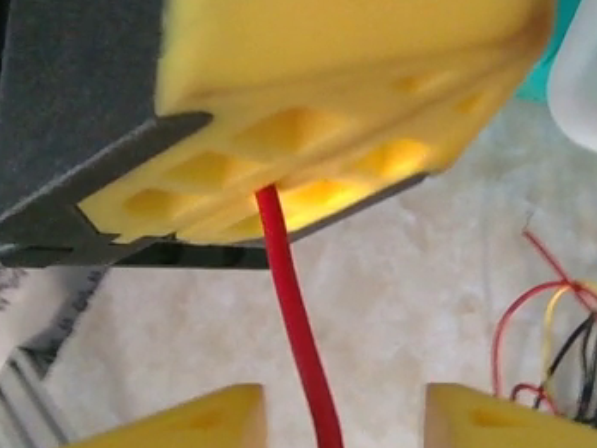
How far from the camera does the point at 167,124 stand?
65 millimetres

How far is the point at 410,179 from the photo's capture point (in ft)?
0.34

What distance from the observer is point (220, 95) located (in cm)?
6.3

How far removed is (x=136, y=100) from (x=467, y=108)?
3.9 centimetres

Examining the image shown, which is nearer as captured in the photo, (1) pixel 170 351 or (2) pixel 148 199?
(2) pixel 148 199

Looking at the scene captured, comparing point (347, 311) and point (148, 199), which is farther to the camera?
point (347, 311)

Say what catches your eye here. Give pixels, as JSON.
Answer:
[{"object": "red cable", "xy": [307, 380]}]

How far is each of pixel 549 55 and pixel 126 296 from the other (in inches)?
18.13

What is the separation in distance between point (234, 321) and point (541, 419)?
0.48 meters

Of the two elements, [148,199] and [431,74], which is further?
[148,199]

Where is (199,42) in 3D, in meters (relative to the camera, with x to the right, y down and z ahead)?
(-0.009, -0.017, 0.062)

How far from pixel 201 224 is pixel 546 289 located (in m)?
0.34

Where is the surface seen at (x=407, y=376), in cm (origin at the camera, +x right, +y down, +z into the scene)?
(6.9, 9.6, 43.4)

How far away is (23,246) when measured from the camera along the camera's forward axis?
3.64 inches

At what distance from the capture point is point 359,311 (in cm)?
47.5

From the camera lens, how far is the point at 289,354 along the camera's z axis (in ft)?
1.65

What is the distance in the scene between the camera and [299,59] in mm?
63

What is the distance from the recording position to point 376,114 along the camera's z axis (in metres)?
0.07
